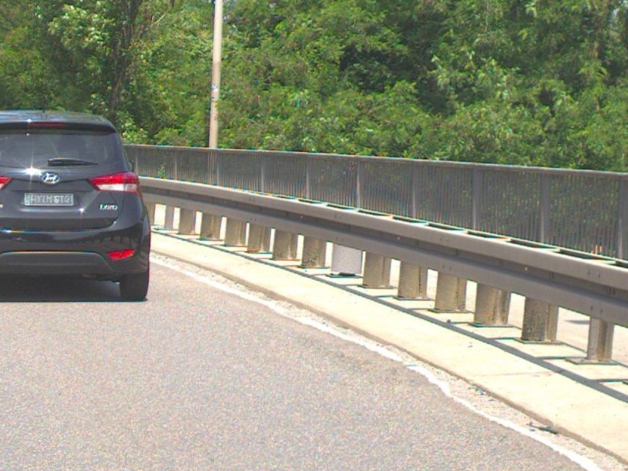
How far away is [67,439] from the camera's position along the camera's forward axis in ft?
39.5

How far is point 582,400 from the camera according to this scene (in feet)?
44.6

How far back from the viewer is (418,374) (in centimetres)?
1521

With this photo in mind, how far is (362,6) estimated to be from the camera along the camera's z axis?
4333 cm

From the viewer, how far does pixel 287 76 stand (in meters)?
42.3

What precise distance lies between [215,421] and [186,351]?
3.92 metres

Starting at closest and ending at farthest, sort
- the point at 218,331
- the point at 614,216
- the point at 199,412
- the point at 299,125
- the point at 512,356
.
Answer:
the point at 199,412
the point at 512,356
the point at 218,331
the point at 614,216
the point at 299,125

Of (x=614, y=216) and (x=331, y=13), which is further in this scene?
(x=331, y=13)

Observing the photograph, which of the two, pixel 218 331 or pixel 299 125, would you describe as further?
pixel 299 125

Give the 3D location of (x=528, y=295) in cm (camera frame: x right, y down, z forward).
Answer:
(148, 41, 1780)

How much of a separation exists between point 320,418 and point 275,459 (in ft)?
5.89

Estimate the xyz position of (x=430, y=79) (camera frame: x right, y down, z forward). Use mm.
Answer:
(1925, -2548, 42325)

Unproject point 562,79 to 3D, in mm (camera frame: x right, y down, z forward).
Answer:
(4086, -2544, 42273)

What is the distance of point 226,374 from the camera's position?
611 inches

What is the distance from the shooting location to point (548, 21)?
44.1 m

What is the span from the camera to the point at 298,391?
48.4ft

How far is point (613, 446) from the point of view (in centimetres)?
1180

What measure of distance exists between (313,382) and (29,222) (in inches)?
220

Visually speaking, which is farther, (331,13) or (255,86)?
(255,86)

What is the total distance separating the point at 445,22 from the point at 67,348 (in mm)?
27664

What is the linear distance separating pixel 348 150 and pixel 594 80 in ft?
17.0

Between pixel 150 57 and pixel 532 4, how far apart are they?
10.7 metres

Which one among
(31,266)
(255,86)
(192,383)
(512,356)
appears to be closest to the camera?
(192,383)
